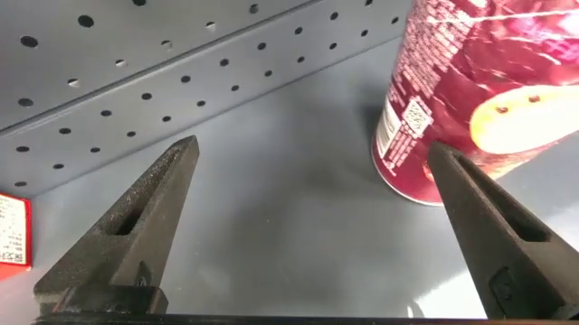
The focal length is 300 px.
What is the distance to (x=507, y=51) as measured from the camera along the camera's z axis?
7.9cm

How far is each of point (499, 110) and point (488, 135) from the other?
0.014 meters

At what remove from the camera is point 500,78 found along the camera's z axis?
3.35 inches

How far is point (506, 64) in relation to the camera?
0.266ft

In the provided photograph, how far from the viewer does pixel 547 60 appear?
0.075m

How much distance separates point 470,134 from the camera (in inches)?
4.21

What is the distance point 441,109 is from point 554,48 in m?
0.038

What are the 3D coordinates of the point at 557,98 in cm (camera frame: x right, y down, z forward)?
(7.5, -1.9, 8.3)

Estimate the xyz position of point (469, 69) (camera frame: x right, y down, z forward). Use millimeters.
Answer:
(55, -29, 90)

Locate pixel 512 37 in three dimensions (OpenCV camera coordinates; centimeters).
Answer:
(5.7, -3.3, 7.6)

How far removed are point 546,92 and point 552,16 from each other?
0.073 ft

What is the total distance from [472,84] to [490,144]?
2.8 centimetres

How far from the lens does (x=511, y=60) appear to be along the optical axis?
8.0 cm

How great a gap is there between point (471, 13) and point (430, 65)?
0.076 feet

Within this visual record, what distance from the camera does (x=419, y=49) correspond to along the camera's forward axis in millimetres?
104

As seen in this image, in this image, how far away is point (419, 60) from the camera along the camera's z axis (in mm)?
106

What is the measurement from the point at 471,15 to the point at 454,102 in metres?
0.030

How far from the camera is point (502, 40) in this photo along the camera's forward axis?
0.078 meters
